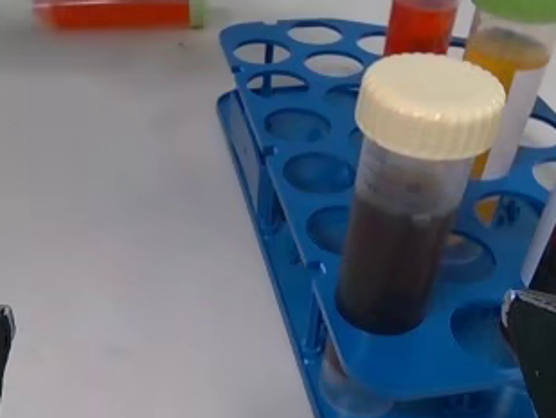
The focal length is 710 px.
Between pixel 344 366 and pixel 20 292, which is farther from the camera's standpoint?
pixel 20 292

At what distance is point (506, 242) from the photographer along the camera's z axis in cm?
25.2

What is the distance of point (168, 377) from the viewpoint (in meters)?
0.246

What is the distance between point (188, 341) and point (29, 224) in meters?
0.100

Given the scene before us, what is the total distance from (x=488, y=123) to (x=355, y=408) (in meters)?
0.103

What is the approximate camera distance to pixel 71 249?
29.6 centimetres

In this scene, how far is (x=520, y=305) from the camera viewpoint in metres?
0.104

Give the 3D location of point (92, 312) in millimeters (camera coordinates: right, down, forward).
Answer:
(-72, 40, 268)

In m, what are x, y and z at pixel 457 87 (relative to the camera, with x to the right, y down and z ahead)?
(0.043, -0.029, 0.182)

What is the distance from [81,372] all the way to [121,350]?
17mm

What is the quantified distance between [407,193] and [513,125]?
0.102m

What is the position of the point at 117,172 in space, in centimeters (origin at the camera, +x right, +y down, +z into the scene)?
(-7.8, -1.8, 34.3)

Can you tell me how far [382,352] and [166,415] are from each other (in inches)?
3.03

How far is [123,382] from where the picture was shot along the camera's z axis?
0.242 meters

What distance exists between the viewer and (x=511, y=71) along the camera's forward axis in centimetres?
25.8

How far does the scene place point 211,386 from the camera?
245 millimetres

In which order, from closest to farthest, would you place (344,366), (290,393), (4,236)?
(344,366) → (290,393) → (4,236)

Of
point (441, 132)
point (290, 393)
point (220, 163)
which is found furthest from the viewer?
point (220, 163)

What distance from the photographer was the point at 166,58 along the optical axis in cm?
43.9

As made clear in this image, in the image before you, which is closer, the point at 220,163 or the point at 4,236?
the point at 4,236

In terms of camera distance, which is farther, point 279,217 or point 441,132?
point 279,217

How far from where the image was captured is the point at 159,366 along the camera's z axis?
249mm

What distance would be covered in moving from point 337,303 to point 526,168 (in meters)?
0.111
